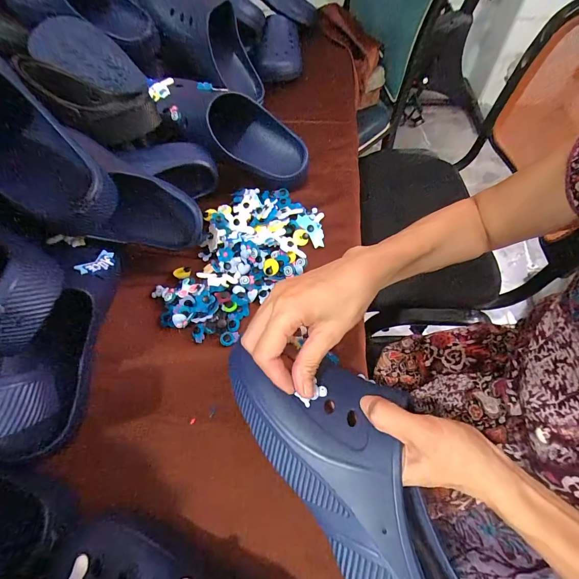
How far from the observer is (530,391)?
295 mm

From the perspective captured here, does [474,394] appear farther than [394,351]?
No

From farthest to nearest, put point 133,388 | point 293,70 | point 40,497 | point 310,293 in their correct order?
point 293,70, point 133,388, point 40,497, point 310,293

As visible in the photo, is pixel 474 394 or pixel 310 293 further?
pixel 474 394

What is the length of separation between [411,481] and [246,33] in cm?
92.0

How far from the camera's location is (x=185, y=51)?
26.40 inches

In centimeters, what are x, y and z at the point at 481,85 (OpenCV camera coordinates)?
(113.0, -120.2, 189.0)

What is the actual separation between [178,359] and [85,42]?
22.24 inches

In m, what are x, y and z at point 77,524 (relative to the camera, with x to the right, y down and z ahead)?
(-0.198, 0.219, 0.300)

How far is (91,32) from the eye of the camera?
0.548 meters

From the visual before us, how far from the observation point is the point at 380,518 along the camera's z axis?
217 mm

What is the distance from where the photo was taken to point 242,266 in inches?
18.73

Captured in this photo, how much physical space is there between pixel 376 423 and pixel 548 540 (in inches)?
5.04

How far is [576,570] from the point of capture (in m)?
0.208

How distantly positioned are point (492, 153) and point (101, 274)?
5.498 feet

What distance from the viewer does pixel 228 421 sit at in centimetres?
38.3

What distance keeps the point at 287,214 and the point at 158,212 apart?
0.195 meters

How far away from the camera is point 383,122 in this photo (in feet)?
3.293

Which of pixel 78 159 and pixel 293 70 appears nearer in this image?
pixel 78 159

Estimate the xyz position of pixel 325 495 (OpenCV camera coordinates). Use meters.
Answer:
(0.026, 0.147, 0.229)

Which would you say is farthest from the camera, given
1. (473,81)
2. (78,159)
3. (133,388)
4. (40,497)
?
(473,81)

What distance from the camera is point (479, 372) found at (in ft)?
1.277

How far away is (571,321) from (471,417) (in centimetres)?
18.1
